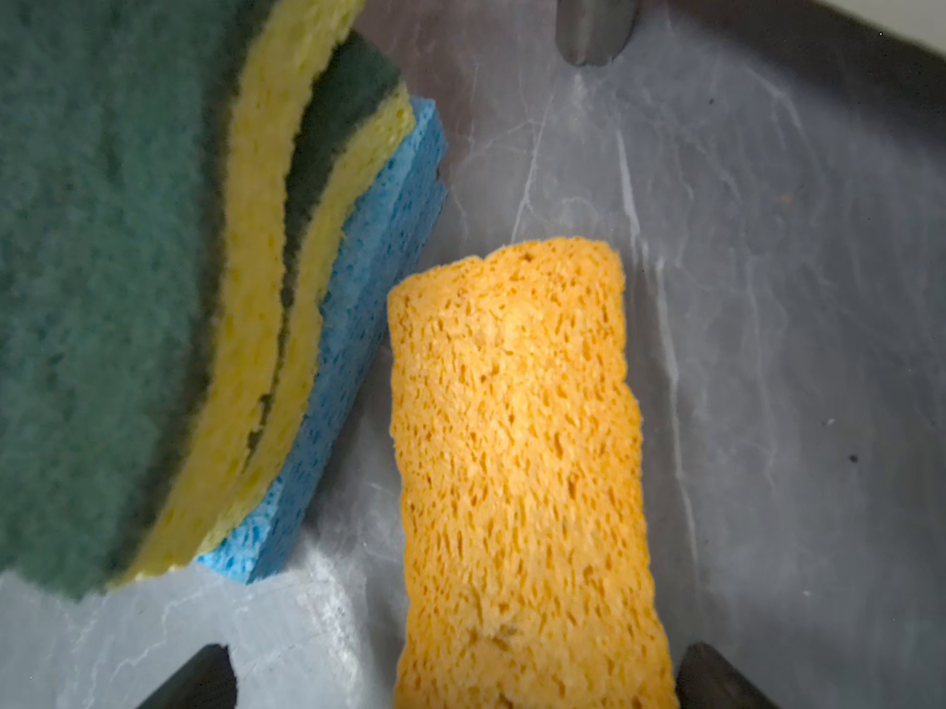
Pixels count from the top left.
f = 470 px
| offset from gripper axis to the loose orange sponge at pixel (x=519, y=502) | 13 millimeters to the right, then 26 millimeters up |
